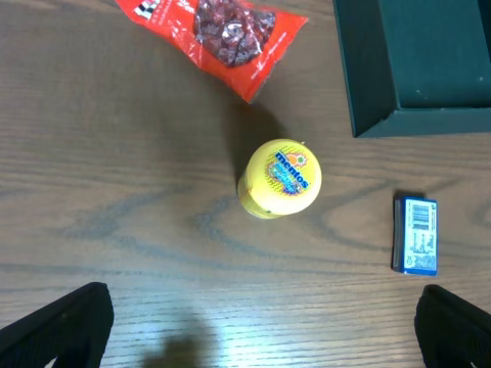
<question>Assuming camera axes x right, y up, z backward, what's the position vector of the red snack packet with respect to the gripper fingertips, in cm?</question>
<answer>(-2.5, 17.6, -22.4)</answer>
